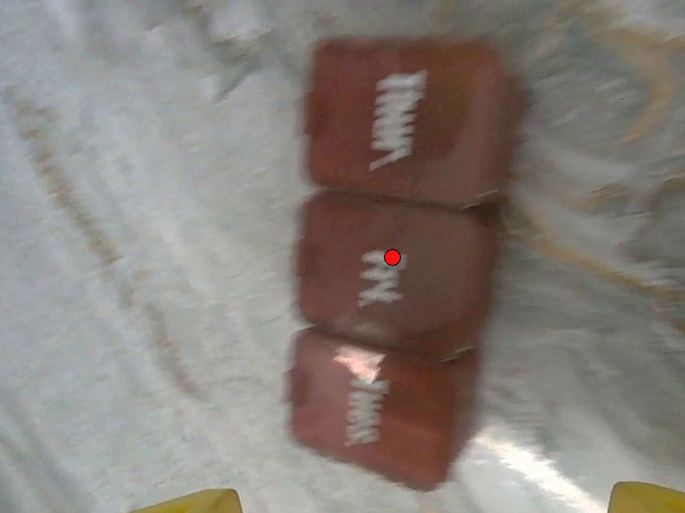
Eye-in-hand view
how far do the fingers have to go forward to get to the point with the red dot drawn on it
2.4 centimetres
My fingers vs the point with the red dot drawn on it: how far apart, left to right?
Left: 0.6 centimetres
